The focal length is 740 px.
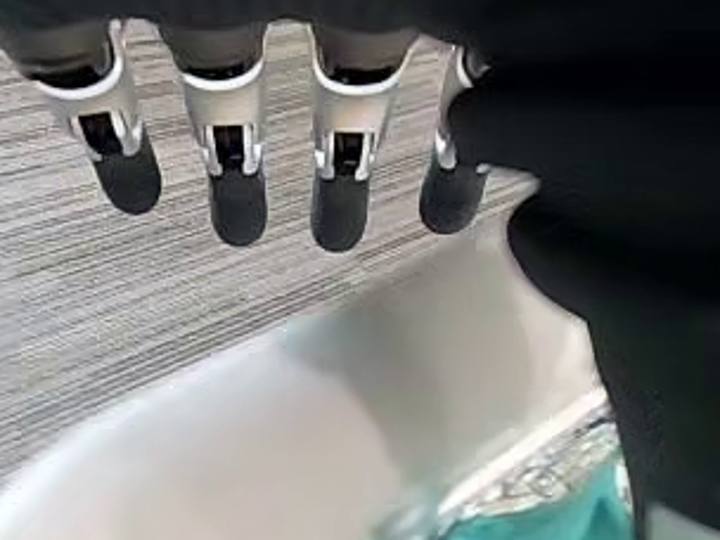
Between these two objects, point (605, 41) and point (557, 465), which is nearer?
point (605, 41)

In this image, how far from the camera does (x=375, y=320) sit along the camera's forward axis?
0.132 metres

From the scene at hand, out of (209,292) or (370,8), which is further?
(209,292)

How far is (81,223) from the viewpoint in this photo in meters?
0.717

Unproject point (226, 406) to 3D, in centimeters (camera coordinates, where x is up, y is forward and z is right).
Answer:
(-2.3, 12.3, -2.3)

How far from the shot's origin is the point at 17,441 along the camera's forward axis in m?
0.582

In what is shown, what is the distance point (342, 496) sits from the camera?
0.438 feet

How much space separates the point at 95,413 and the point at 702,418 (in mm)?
621

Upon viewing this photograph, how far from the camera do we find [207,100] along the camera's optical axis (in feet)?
0.511

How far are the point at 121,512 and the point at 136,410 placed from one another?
0.017 metres

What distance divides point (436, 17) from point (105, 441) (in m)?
0.084

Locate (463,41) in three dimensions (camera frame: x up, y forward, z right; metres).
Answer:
(0.022, 0.073, 0.010)

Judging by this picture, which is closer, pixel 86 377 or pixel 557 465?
pixel 557 465

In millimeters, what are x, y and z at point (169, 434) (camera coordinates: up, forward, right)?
(-28, 120, -32)

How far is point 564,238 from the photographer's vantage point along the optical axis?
0.231ft

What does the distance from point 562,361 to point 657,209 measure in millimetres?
85

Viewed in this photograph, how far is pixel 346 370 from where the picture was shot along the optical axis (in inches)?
5.14

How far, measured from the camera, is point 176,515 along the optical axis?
4.81 inches

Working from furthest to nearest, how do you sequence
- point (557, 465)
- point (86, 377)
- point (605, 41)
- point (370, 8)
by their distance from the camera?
point (86, 377) → point (557, 465) → point (370, 8) → point (605, 41)

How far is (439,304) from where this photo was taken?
0.442 feet

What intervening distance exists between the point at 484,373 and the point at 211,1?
83mm

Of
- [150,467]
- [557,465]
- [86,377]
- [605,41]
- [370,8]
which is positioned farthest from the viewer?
[86,377]
